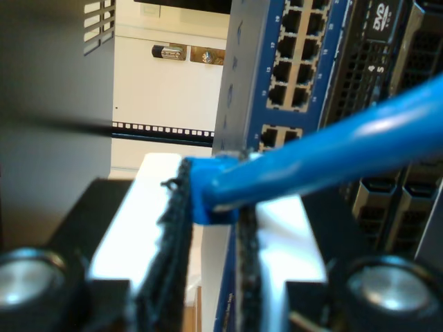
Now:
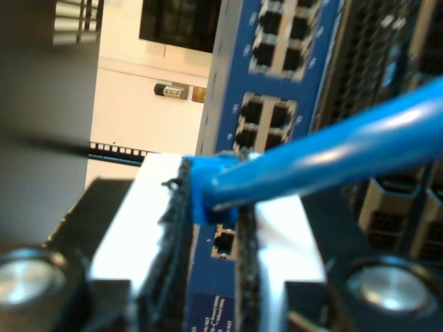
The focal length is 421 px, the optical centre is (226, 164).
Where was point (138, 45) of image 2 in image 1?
[133, 6]
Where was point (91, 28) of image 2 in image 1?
[106, 28]
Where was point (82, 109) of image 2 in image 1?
[104, 102]
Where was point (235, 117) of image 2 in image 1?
[256, 142]
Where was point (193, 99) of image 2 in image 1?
[192, 59]
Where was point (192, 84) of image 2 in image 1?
[189, 44]
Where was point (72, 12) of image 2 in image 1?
[94, 21]
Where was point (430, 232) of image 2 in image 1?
[406, 218]
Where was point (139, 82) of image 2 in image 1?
[136, 45]
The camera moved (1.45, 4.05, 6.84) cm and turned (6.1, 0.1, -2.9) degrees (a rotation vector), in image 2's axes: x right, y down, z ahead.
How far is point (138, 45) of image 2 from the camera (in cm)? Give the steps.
Match in image 1: (133, 6)
Lens distortion: small
Corrected for the turn = (133, 6) rotated by (-6.1, -0.1, 2.9) degrees = (142, 51)
Parallax in y = 51 - 45 = 6 px, too small to triangulate
Depth ≈ 339.0 cm
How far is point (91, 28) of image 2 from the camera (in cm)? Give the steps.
Match in image 1: (106, 28)
Lens distortion: small
Corrected for the turn = (106, 28) rotated by (-6.1, -0.1, 2.9) degrees = (114, 70)
Parallax in y = 70 - 28 = 42 px
Pixels from centre = 70 - 164 = -94 px
Depth = (focal length * move down - pixels from centre * move ahead) / parallax = (421 * 4.05 - (-94) * 6.84) / 42 = (1705.05 - (-642.96)) / 42 = 2348.01 / 42 = 55.9 cm
